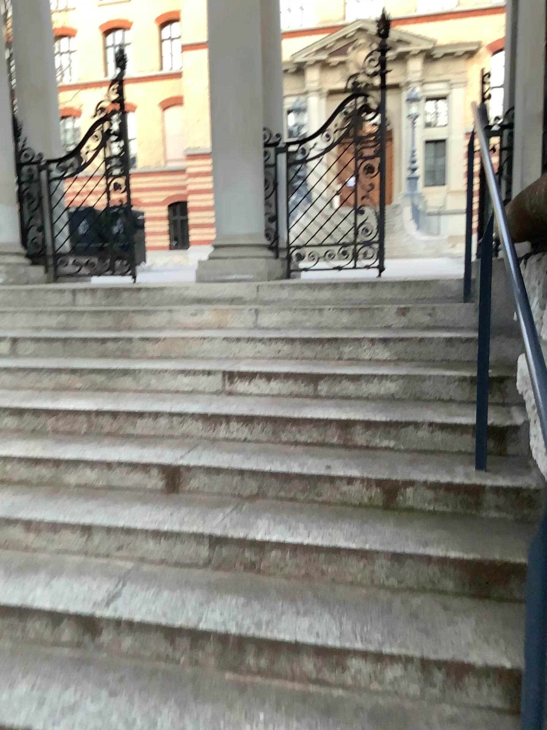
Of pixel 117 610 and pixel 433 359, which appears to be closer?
pixel 117 610

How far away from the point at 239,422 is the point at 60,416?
902 millimetres

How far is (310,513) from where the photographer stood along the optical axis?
2.31 meters

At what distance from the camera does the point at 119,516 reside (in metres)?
2.32

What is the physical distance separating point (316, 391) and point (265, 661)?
1.49 meters

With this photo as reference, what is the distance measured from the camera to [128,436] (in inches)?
110

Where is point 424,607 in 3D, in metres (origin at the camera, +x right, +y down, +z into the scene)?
(0.47, 0.78, 1.88)

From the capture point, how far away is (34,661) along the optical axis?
187 centimetres

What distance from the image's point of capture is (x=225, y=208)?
14.8 ft

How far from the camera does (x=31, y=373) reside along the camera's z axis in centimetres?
345

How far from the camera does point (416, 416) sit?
8.97 ft

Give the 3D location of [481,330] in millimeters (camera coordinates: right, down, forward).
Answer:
(942, -118, 2723)

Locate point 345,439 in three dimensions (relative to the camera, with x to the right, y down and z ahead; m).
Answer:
(0.32, 0.36, 2.65)

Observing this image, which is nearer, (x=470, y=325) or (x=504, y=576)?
(x=504, y=576)

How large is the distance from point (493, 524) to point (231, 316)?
2.07 metres

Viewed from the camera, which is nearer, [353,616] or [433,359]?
[353,616]

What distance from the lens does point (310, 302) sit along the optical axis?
376 cm

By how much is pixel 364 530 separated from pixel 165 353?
1760 mm

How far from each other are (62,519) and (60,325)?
1.84 metres

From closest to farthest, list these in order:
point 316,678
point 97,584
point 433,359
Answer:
point 316,678 < point 97,584 < point 433,359

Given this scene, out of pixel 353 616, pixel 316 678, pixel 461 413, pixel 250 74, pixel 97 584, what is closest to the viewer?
pixel 316 678

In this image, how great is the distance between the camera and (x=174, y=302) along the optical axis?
399 centimetres

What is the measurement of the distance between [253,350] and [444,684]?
2.07 m
